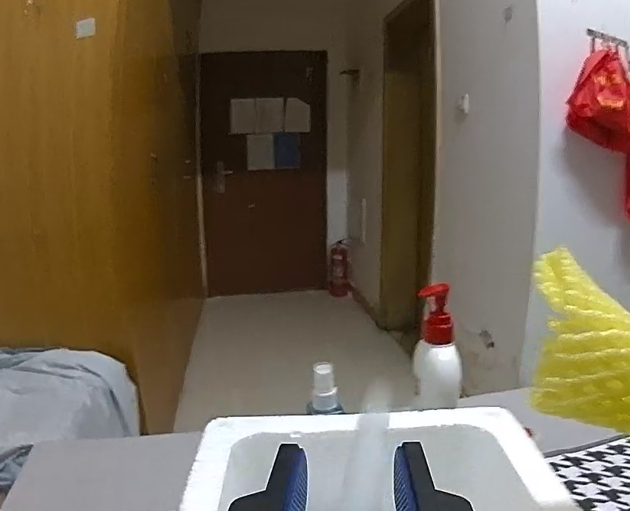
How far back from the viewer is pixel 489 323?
1.68 metres

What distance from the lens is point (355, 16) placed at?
3.38 metres

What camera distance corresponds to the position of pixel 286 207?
12.745 ft

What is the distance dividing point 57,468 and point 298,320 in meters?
2.84

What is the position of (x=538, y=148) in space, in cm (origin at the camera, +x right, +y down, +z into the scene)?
(68.4, -35.7, 133.6)

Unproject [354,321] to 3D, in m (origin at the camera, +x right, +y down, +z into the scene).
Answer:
(0.267, 0.453, 3.203)

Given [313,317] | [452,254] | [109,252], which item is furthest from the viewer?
[313,317]

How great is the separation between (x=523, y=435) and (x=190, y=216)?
10.059 feet

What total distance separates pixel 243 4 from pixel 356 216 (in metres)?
2.04

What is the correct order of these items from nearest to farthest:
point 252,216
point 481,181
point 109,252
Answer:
point 109,252 → point 481,181 → point 252,216

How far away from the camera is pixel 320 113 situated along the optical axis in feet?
12.42

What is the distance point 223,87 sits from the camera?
3633mm

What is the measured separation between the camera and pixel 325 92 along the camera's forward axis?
3.76 m

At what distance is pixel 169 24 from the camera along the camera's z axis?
2.11 metres

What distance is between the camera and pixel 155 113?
188.4cm

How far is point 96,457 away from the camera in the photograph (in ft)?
1.54

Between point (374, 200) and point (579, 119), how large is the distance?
1889 mm

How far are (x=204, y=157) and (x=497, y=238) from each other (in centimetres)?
271.1

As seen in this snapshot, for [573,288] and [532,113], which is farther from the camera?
[532,113]

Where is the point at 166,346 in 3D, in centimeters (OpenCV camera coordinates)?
(-65.6, 38.3, 197.3)

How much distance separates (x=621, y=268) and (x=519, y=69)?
0.79 m

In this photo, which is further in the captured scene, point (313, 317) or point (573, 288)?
point (313, 317)
